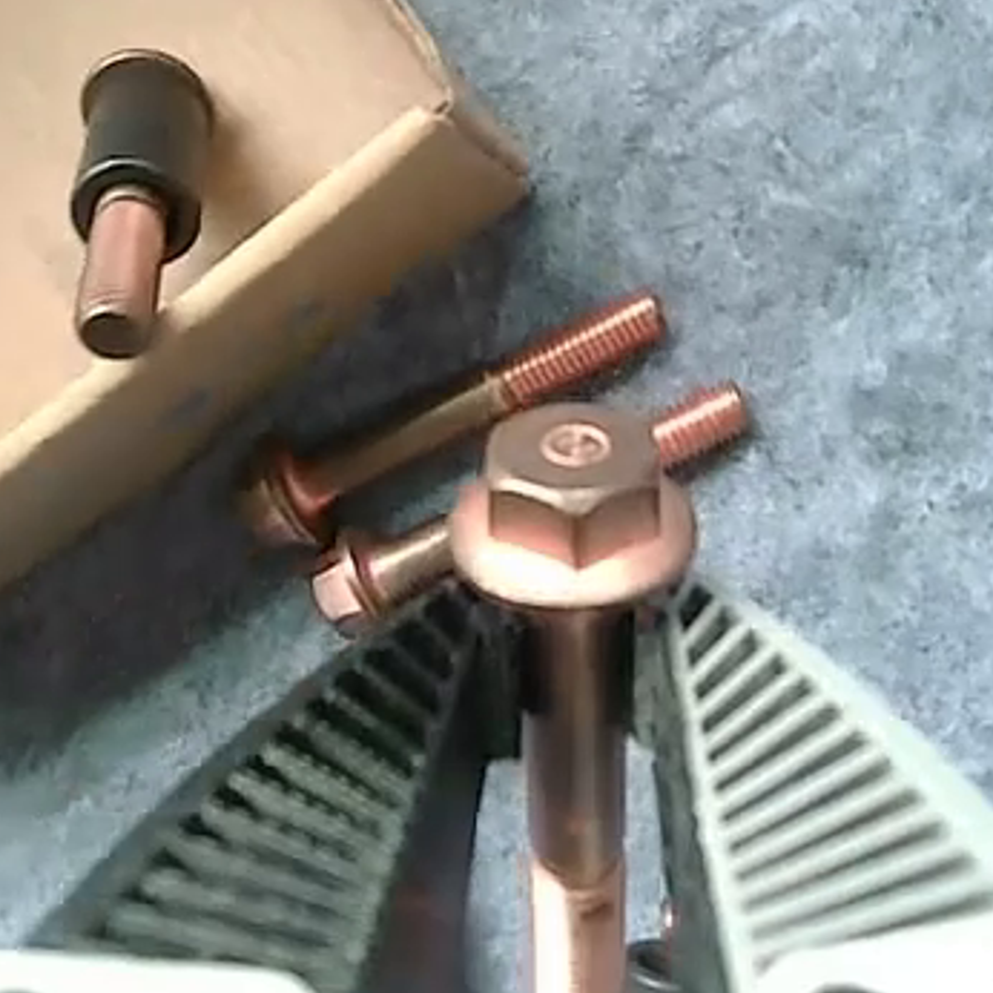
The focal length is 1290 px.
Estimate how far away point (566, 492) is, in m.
0.109
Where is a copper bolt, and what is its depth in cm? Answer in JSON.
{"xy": [291, 492], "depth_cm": 20.6}
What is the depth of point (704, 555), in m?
0.209
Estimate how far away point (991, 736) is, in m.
0.200
